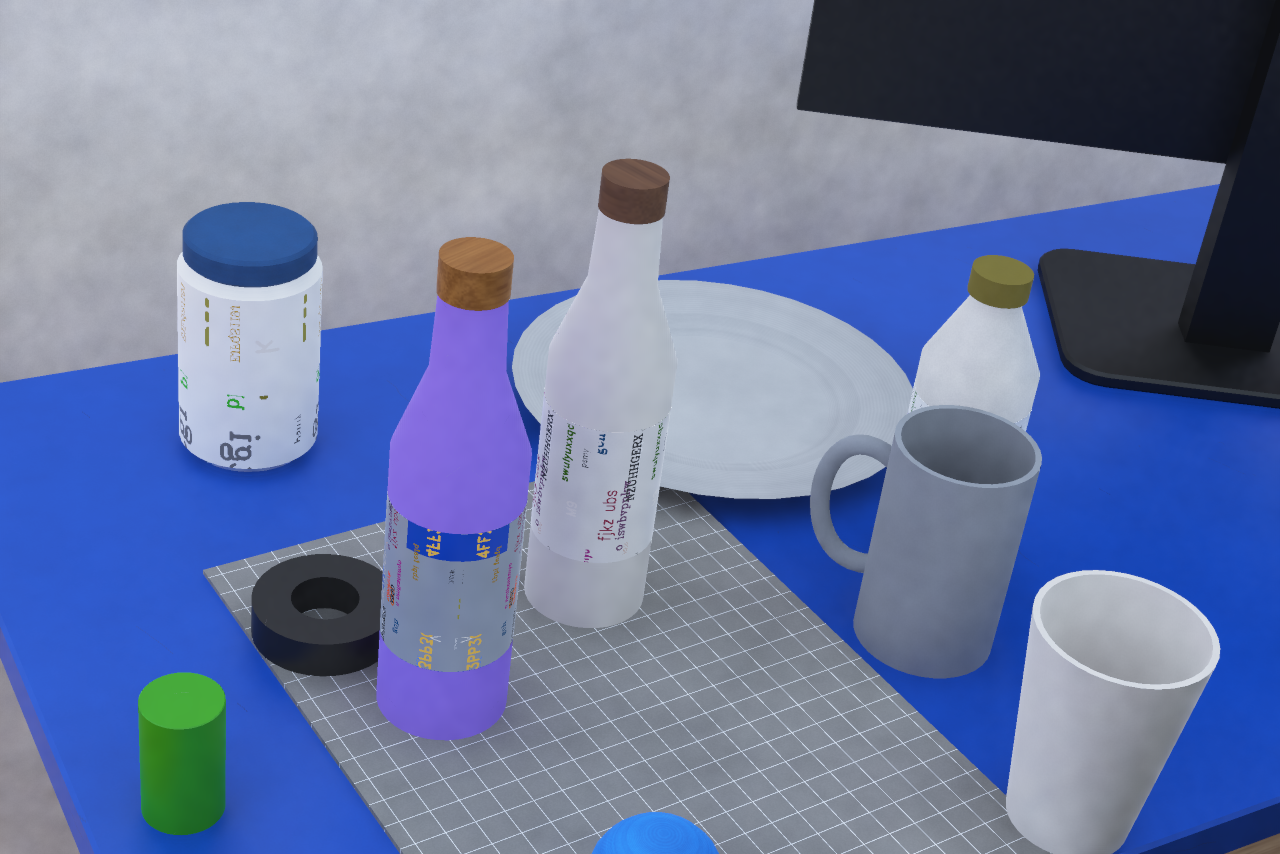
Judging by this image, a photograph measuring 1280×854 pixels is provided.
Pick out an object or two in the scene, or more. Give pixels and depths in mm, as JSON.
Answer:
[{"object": "cup", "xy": [1095, 718], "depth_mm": 818}]

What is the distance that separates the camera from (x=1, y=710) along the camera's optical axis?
1478mm

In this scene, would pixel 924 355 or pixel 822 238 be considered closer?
pixel 924 355

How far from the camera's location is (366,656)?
0.920 metres

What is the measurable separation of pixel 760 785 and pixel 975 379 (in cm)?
22.6

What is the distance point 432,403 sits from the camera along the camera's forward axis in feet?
2.655

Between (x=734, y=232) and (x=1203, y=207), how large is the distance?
0.360 m

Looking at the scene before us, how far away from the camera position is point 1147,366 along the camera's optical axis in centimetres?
123.5

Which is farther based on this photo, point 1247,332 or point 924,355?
point 1247,332

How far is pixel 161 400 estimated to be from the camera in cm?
109.5

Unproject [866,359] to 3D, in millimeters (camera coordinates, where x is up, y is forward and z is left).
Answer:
(41, 1191, -136)

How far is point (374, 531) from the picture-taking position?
1013 millimetres

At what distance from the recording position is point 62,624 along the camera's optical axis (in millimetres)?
929

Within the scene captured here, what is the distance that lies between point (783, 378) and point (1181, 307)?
0.305 m

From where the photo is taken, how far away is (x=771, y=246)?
63.18 inches

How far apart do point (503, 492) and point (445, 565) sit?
0.137ft

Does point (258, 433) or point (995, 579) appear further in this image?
point (258, 433)

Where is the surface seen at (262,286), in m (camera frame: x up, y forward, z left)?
(0.070, 0.987, 0.188)
